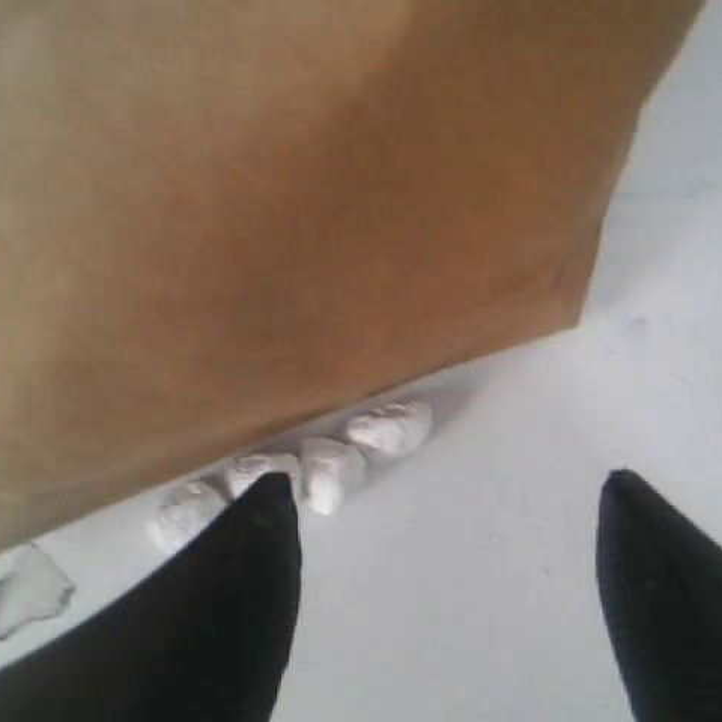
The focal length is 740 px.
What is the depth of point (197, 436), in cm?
19.2
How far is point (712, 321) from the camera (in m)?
0.30
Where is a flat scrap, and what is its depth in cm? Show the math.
Pixel: (20, 587)
Edges: (2, 574), (43, 621)
Apparent span = sqrt((43 - 2)^2 + (621 - 574)^2) = 62 px
Physical span ≈ 1.8 cm
Distance = focal length * physical span / apparent span = 740 * 1.8 / 62 = 21.5 cm
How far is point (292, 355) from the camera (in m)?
0.18
